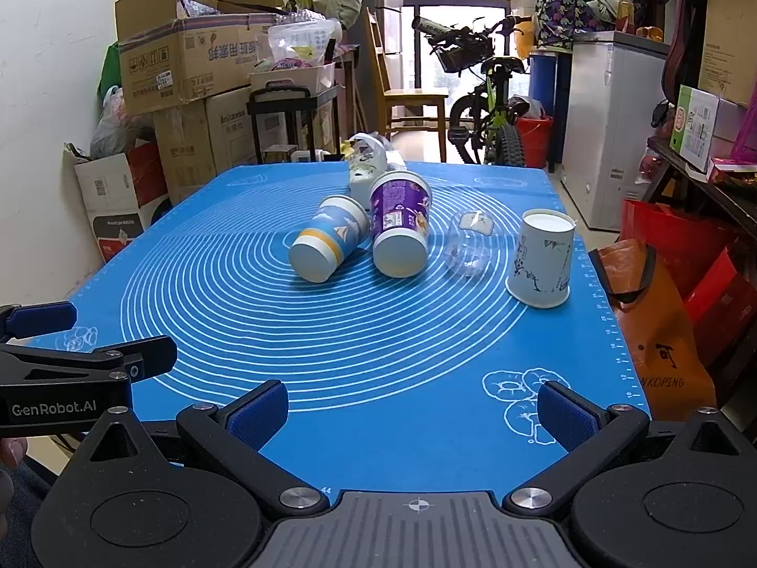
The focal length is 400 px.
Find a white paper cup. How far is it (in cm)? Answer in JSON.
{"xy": [540, 269], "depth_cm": 36.3}
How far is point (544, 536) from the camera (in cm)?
4.8
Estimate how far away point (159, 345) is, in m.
0.163
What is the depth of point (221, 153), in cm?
97.4
